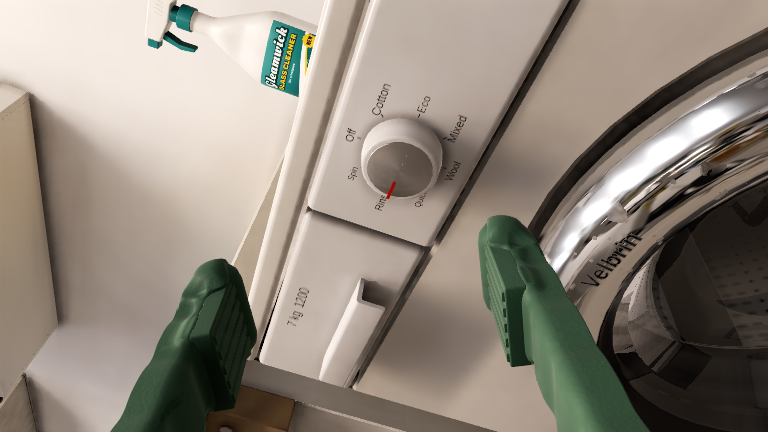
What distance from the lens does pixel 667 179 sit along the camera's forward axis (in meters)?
0.291

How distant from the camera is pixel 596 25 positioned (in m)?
0.285

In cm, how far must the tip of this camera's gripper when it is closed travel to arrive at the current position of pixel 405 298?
27.7

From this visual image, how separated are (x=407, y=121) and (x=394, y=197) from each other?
0.166ft

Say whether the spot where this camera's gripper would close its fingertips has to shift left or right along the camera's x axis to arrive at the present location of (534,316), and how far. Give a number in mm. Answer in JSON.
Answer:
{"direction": "right", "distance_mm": 42}

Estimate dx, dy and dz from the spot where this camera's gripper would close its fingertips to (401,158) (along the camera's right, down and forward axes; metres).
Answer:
(0.017, -0.058, 0.150)

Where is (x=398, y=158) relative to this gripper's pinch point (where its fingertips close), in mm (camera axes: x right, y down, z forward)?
(15, -58, 150)

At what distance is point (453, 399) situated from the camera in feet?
1.750

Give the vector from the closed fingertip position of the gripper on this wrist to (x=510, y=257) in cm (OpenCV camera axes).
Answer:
(4.2, -1.1, -2.5)

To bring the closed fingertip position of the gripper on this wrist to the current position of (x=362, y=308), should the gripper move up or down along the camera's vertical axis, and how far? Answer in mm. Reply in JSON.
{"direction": "down", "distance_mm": 49}

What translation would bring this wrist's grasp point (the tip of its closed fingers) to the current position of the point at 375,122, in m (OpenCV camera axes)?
(0.001, -0.082, 0.160)

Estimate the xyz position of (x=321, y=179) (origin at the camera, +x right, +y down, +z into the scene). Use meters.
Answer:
(-0.043, -0.025, 0.369)

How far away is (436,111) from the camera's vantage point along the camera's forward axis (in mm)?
325

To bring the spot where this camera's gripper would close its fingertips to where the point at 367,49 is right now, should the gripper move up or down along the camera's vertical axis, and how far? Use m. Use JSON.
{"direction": "up", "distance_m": 0.118}

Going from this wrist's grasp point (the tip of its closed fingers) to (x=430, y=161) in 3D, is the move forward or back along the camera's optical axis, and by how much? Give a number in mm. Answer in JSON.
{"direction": "forward", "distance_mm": 149}

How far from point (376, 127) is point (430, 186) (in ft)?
0.165

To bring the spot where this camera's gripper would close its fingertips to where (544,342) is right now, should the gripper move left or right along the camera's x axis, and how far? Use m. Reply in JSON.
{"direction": "right", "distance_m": 0.042}

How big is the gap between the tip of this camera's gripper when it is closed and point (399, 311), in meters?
0.289

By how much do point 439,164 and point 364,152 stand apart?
0.154 ft

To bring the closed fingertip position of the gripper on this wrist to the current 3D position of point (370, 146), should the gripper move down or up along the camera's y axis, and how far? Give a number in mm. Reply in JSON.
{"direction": "up", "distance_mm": 65}
